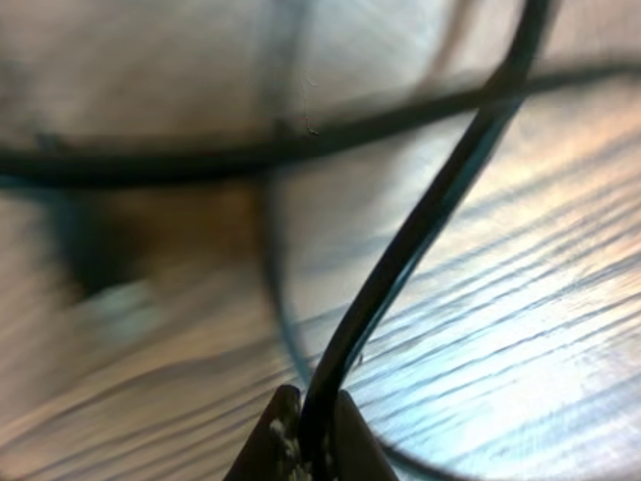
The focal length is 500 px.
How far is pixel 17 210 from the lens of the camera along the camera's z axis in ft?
0.408

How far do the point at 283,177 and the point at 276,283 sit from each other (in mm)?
29

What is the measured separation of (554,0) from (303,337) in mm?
106

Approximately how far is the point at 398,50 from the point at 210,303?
8.1 centimetres

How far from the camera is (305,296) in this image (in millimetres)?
135

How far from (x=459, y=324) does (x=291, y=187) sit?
0.061 meters

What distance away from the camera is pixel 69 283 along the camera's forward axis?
130mm

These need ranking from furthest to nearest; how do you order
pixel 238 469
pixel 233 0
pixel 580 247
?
1. pixel 580 247
2. pixel 233 0
3. pixel 238 469

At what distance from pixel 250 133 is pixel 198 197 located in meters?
0.021

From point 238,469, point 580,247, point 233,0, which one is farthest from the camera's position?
point 580,247

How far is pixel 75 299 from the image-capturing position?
0.132 metres

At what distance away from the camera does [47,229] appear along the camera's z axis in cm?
12.6

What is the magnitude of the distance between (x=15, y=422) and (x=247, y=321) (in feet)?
0.242

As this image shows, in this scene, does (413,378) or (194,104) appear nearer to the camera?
(194,104)

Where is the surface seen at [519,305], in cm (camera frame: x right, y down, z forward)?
(5.6, 1.8, 13.9)

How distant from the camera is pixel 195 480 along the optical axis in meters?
0.149

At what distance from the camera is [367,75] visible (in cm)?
12.0

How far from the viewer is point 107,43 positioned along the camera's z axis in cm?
11.5

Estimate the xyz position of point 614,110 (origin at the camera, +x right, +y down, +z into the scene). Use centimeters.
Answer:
(7.5, -3.3, 12.5)

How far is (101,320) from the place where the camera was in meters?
0.134

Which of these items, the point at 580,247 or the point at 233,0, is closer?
the point at 233,0

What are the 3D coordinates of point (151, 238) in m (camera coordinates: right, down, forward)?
(-0.044, -0.001, 0.128)

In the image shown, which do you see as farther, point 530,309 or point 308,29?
point 530,309
